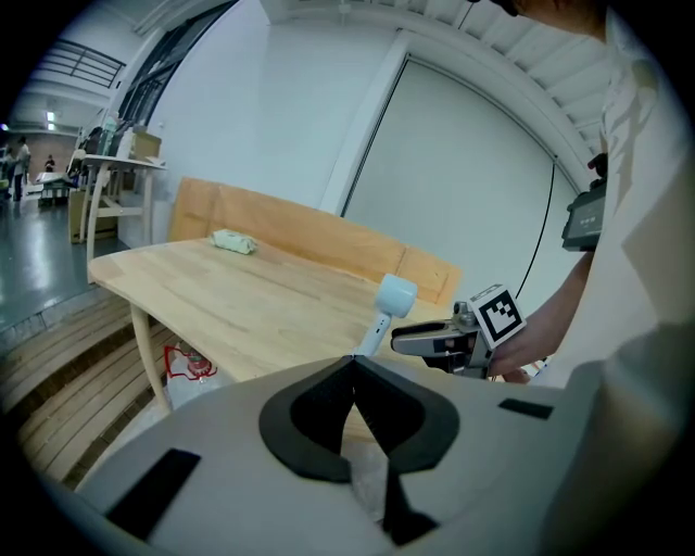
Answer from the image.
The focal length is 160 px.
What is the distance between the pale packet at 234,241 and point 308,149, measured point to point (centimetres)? About 67.1 cm, straight-line.
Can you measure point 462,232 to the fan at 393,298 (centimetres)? The distance is about 119.8 cm.
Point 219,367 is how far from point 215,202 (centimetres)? Looks like 110.1 cm.
